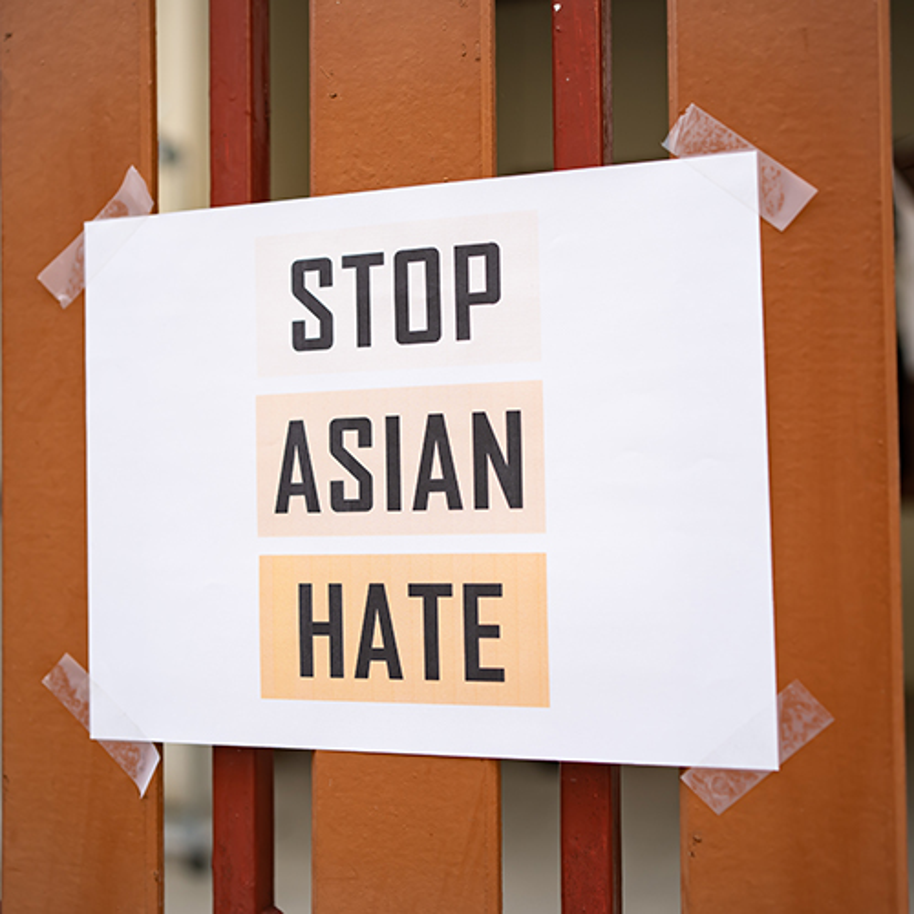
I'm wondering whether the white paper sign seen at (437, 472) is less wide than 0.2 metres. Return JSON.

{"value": false}

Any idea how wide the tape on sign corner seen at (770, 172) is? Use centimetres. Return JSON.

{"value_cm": 2.4}

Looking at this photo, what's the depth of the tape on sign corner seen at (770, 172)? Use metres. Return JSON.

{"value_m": 0.421}

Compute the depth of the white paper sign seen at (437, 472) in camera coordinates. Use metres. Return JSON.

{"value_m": 0.439}

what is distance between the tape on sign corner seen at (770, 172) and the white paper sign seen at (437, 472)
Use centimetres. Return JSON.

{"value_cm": 16.3}

